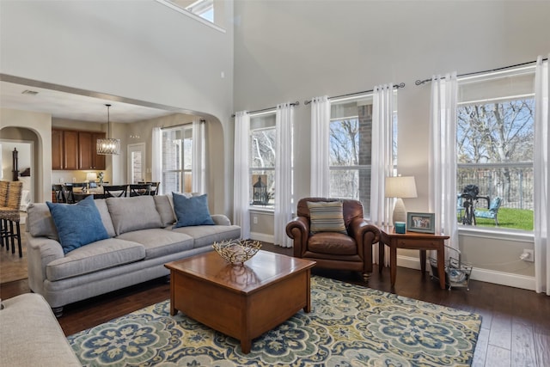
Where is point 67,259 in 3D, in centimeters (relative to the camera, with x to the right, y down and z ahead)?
(-182, 66, 266)

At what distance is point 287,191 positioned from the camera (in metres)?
5.01

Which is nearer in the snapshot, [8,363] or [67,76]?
[8,363]

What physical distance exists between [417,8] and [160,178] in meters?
6.46

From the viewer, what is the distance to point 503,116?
3469 mm

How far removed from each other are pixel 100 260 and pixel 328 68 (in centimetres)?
393

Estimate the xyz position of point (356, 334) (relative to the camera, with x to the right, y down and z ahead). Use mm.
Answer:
(620, 1155, 2316)

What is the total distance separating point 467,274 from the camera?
3225 millimetres

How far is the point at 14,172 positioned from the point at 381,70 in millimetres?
10476

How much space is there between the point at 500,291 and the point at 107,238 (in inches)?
167

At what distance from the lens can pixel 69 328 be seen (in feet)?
7.95

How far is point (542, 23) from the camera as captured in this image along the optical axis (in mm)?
3141

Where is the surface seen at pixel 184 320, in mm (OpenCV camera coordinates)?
(-758, 1143, 2537)

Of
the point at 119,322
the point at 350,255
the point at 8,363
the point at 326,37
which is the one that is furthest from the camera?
the point at 326,37

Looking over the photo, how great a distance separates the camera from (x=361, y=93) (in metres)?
4.31

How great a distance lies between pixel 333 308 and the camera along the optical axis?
275 centimetres

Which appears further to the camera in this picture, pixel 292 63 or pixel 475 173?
pixel 292 63

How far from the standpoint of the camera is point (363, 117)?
4.42 metres

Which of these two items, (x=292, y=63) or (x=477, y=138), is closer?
(x=477, y=138)

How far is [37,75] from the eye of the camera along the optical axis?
11.0ft

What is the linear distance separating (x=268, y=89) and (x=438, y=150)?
2975 mm

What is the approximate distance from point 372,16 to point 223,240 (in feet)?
12.2

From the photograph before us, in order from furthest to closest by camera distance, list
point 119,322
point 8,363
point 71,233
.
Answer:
point 71,233 > point 119,322 > point 8,363
